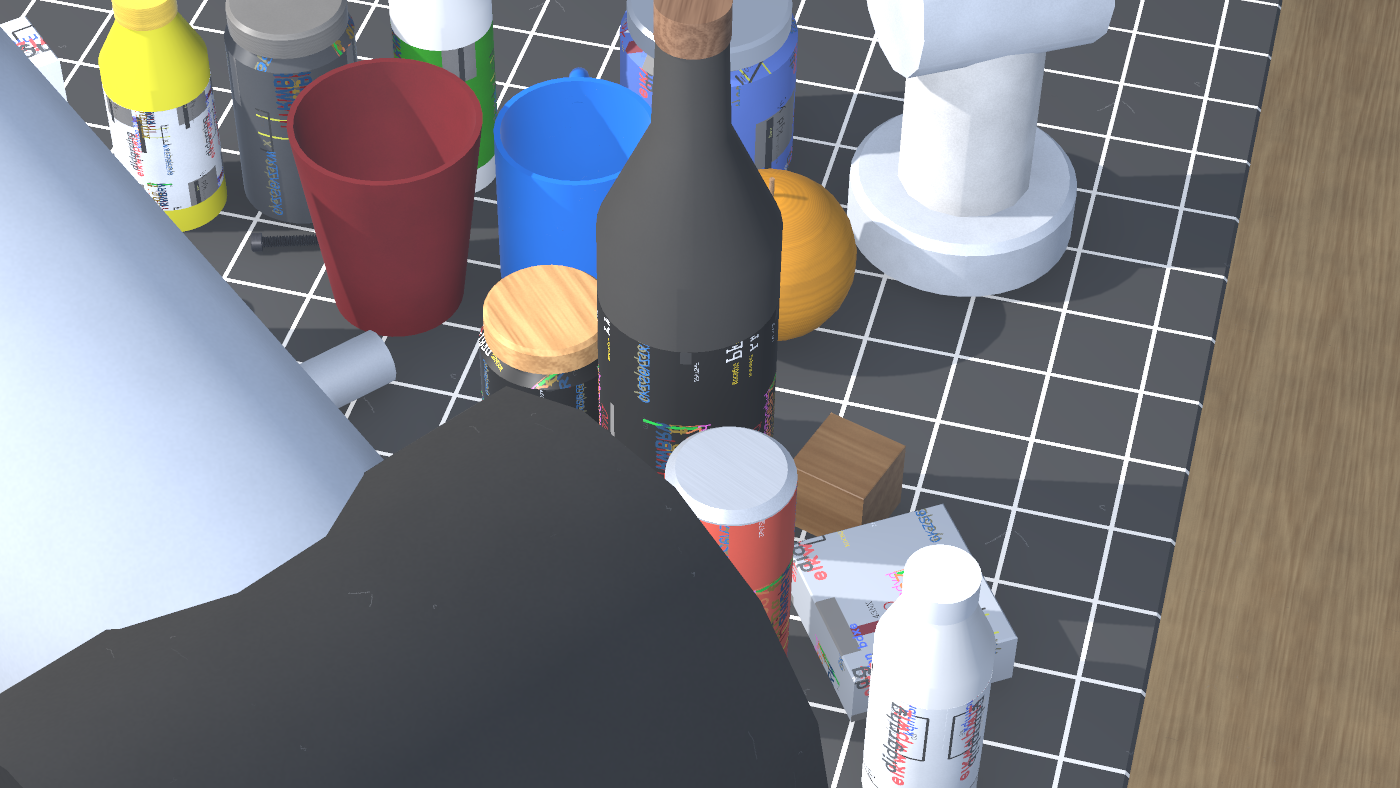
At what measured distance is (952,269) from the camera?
1.386 metres

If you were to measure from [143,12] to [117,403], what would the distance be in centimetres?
90.2

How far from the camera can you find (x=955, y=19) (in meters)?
1.285

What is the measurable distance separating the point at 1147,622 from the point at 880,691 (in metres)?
0.177

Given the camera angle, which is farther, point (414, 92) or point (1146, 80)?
point (1146, 80)

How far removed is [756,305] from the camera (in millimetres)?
1161

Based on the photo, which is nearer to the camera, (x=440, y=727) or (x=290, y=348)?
(x=440, y=727)

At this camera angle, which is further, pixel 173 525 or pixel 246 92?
pixel 246 92

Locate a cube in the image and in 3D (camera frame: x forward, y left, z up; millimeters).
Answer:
[847,477], at (1268, -65, -37)

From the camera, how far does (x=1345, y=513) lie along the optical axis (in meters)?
2.312

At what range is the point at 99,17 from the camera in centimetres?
154.5

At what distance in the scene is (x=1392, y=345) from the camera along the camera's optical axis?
2.447m

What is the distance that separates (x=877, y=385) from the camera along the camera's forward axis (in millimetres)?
1361

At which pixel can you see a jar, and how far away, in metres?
(271, 84), 1.362 metres

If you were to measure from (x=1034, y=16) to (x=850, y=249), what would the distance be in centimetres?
14.1

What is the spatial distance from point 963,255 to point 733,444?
10.62 inches

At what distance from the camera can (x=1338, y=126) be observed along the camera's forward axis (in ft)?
8.676

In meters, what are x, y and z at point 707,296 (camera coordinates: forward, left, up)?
(1.142, -0.003, 0.039)

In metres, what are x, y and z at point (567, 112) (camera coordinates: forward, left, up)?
(1.390, 0.064, 0.136)
